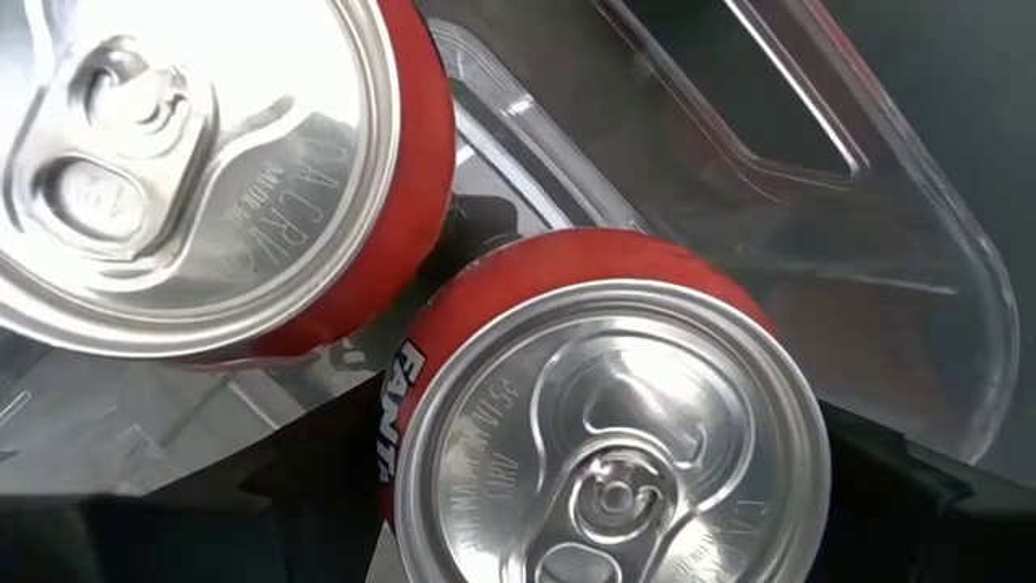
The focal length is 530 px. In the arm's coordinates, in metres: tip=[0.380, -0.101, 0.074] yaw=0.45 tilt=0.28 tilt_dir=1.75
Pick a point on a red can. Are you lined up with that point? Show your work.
Red can: at (607, 423)
Going straight down, the gripper lands at: (569, 382)
Error right in the picture: about -0.002 m
Error up in the picture: about 0.007 m, ignoring height (the point only appears below the landing spot because of the viewpoint)
Picture right, in the arm's axes = (cos(yaw), sin(yaw)) = (cos(0.45), sin(0.45)) = (0.900, 0.435)
Picture up, in the arm's axes = (-sin(yaw), cos(yaw)) = (-0.435, 0.900)
Move = error right * picture right + error up * picture up = -0.002 * (0.900, 0.435) + 0.007 * (-0.435, 0.900) = (-0.005, 0.005) m
Goal = tip + move = (0.380, -0.101) + (-0.005, 0.005) = (0.375, -0.096) m
Distance to move = sqrt((-0.005)^2 + 0.005^2) = 0.007 m
Lined up (within 0.02 m)? 0.007 < 0.02, so yes
